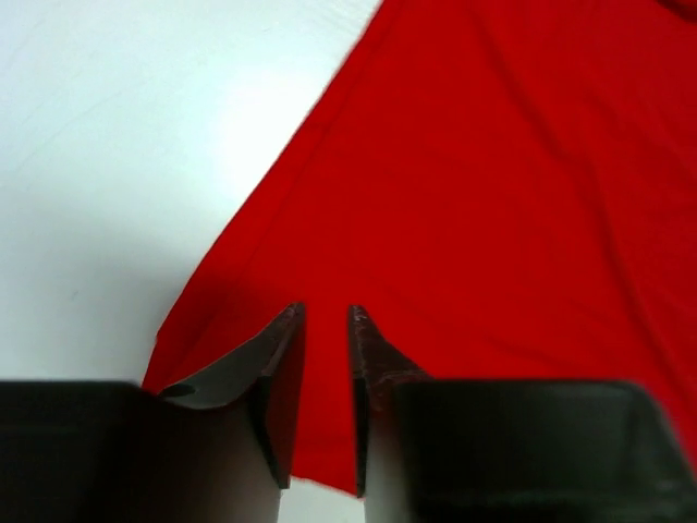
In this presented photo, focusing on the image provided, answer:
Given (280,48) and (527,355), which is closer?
(280,48)

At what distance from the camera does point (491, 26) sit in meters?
0.262

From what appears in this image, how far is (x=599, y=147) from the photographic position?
0.286 metres

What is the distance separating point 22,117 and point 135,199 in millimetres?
67

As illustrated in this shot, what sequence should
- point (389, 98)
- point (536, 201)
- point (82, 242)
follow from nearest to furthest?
point (82, 242) → point (389, 98) → point (536, 201)

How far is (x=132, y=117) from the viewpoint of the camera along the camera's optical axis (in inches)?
8.95

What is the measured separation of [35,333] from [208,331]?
0.297ft

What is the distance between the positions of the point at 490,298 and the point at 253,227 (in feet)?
0.524

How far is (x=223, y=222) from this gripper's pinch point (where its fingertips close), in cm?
11.9

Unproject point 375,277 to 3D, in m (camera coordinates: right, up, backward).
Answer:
(0.021, -0.007, -0.264)

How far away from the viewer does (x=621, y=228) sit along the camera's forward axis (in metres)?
0.296

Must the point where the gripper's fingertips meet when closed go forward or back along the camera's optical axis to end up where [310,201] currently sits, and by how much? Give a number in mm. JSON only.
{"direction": "forward", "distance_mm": 102}

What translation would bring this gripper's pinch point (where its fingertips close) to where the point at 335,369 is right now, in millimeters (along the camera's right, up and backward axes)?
(3, -47, -114)

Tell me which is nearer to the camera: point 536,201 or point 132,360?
point 132,360

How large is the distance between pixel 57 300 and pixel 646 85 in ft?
1.303

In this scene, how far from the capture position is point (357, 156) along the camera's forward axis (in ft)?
0.830

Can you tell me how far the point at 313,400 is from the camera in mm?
261

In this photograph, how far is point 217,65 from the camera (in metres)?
0.234

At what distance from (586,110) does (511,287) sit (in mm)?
128

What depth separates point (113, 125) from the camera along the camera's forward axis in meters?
0.226

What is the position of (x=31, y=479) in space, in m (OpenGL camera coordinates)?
(-0.028, -0.020, -0.039)

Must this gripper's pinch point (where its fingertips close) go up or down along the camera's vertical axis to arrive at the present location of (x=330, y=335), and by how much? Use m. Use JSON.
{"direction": "down", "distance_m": 0.025}

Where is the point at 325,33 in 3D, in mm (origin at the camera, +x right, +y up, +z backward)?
(-9, 134, -245)

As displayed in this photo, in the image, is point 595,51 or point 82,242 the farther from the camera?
point 595,51

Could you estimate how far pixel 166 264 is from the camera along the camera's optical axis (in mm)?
239

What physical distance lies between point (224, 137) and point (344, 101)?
72 mm

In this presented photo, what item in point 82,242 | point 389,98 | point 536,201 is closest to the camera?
point 82,242
